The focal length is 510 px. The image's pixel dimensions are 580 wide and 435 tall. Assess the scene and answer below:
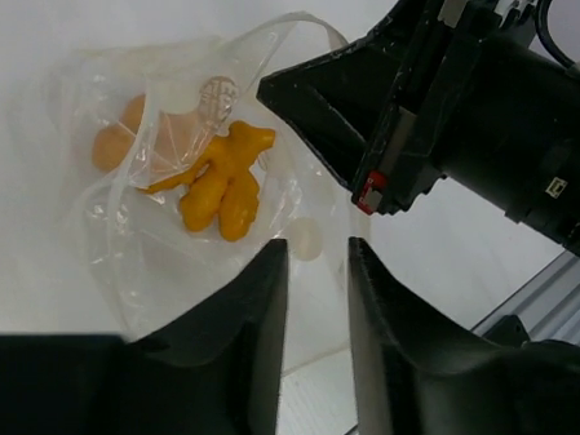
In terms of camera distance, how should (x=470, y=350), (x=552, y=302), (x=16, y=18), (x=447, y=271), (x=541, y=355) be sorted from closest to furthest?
(x=541, y=355), (x=470, y=350), (x=16, y=18), (x=447, y=271), (x=552, y=302)

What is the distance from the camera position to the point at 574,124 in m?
0.16

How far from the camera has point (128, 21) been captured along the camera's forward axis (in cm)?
41.3

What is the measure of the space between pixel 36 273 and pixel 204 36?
23.7 centimetres

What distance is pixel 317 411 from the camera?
42.5 centimetres

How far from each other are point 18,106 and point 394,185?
0.989 ft

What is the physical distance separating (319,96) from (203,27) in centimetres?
25.7

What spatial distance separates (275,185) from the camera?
44.1cm

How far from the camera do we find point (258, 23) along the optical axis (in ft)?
1.53

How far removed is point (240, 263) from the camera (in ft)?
1.37

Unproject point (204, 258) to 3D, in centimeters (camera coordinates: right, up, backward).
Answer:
(-6.7, -3.2, -40.5)

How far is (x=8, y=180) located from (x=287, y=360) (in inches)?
9.86

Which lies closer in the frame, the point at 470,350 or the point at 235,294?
the point at 470,350

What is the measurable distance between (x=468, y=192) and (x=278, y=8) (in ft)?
0.91

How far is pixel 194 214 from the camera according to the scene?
38.7 cm

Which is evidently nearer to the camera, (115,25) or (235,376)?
(235,376)

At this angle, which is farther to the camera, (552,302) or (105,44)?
(552,302)

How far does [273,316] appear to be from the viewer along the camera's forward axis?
120 mm

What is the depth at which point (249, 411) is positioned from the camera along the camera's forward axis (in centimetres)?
8.7

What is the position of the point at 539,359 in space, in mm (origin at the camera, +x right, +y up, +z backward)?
(17, -9, -33)

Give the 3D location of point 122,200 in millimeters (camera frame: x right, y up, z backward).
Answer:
(-127, 13, -387)

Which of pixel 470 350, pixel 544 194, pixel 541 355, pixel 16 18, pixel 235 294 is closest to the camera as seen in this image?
pixel 541 355

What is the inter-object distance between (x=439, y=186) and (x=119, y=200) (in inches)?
12.54
